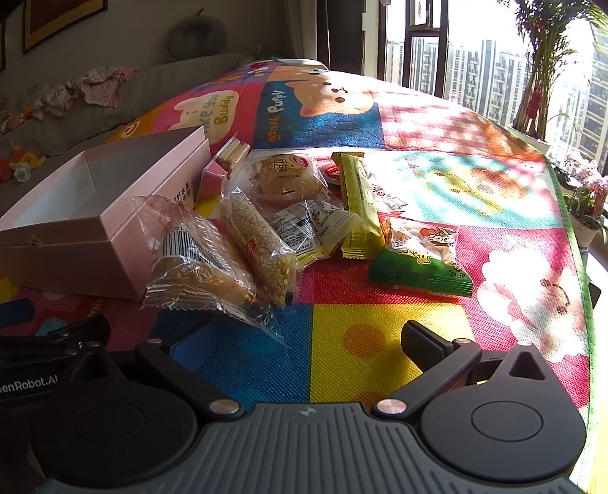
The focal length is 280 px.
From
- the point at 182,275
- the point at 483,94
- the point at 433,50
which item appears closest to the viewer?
the point at 182,275

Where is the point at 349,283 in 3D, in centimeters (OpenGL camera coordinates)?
(2.7, -1.7, -18.5)

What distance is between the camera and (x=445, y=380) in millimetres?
66

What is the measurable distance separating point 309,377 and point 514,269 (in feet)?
0.610

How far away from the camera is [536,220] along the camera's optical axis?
245mm

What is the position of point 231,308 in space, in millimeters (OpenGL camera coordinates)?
(-35, -24, -126)

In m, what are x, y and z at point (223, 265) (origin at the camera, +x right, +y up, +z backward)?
(-0.039, -0.004, -0.128)

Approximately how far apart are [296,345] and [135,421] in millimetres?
110

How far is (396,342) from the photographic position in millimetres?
149

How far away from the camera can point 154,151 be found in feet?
0.920

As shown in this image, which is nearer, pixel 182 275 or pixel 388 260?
pixel 182 275

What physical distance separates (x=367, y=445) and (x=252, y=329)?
12.1 cm

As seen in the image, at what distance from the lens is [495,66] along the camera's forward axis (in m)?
1.570

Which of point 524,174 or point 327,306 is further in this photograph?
point 524,174

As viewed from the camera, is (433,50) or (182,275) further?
(433,50)

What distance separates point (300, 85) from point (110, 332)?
48.4 cm

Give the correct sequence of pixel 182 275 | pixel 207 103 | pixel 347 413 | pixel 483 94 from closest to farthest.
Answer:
pixel 347 413 < pixel 182 275 < pixel 207 103 < pixel 483 94

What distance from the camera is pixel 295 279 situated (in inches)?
6.29

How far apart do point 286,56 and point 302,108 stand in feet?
3.309

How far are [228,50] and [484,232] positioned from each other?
1557 millimetres

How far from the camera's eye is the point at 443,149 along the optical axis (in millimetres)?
386

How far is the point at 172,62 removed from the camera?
3.639 feet

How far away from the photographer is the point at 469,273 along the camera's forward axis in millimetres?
190
